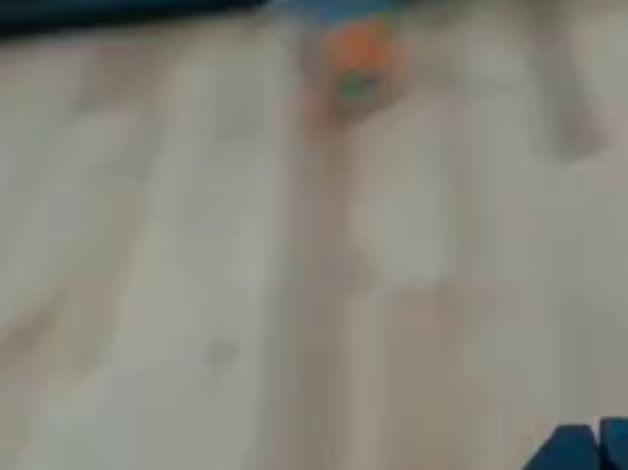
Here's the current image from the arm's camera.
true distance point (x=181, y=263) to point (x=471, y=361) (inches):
6.1
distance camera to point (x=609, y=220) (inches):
16.3
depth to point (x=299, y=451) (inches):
13.7
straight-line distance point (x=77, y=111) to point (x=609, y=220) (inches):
12.8
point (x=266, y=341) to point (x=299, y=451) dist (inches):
2.5
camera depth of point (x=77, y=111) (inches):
22.8
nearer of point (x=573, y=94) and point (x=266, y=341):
point (x=266, y=341)
